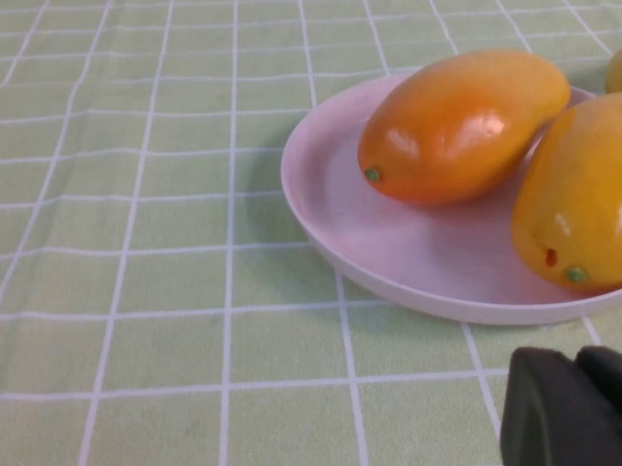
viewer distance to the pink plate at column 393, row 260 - 30.8 cm
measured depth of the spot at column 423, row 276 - 30.0 cm
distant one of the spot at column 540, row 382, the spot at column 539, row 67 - the spot at column 539, row 67
